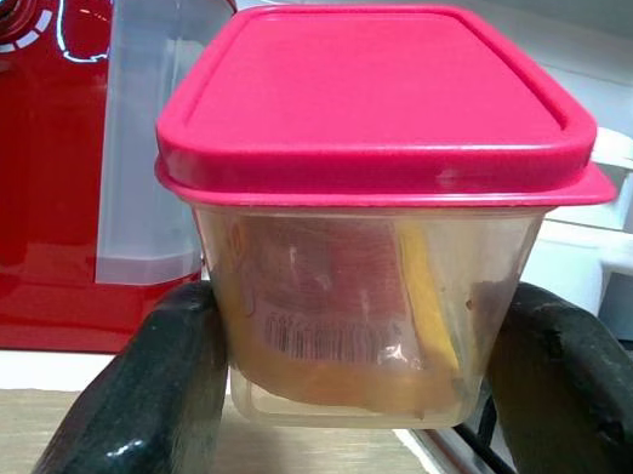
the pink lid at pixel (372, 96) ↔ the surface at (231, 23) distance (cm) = 5.3
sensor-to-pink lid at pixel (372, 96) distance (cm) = 7.8
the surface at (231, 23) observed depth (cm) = 11.4
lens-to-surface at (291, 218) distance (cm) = 7.0
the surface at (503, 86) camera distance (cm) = 8.2
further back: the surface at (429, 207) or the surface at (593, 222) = surface at (593, 222)
